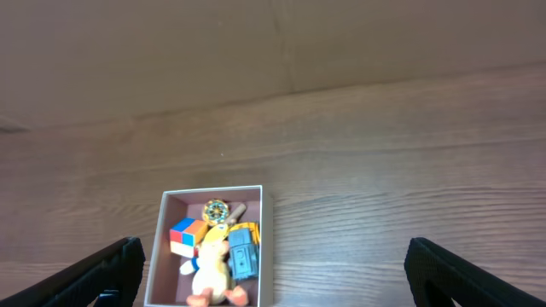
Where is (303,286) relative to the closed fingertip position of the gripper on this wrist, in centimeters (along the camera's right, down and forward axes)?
(5.7, 19.8, 38.4)

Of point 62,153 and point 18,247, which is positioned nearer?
point 18,247

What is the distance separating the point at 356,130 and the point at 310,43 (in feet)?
0.662

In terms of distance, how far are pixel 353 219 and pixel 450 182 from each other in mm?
186

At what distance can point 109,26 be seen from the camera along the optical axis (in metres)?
0.483

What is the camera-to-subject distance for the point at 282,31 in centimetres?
49.5

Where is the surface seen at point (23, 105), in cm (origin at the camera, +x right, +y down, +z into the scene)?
(-63.7, -12.2, 70.7)

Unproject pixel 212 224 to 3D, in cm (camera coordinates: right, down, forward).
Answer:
(-11.1, 13.9, 53.2)

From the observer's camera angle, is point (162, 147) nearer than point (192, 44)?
No

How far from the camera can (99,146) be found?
73.9 centimetres

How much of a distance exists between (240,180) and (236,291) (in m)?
0.227

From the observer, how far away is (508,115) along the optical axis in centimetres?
52.0

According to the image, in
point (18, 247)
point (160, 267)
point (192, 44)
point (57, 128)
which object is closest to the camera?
point (160, 267)

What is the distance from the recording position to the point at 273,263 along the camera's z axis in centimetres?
50.1

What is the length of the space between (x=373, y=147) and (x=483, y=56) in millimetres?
279

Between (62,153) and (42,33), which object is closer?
(42,33)

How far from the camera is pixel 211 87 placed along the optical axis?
2.099 feet

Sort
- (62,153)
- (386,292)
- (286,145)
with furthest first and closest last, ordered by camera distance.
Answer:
1. (62,153)
2. (286,145)
3. (386,292)

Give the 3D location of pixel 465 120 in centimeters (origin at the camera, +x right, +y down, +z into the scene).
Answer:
(38.0, -6.2, 53.5)

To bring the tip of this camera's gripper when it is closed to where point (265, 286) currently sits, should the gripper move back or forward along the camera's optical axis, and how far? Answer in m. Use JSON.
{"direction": "forward", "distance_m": 0.348}

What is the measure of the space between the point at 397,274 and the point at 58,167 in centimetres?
84.8

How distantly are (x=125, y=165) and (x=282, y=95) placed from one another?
16.81 inches

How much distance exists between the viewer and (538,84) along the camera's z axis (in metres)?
0.532

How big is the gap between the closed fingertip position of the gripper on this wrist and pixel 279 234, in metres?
0.450

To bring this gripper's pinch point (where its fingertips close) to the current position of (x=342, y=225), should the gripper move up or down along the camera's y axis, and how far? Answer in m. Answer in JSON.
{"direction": "down", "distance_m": 0.099}

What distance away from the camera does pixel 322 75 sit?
23.75 inches

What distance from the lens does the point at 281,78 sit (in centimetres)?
60.9
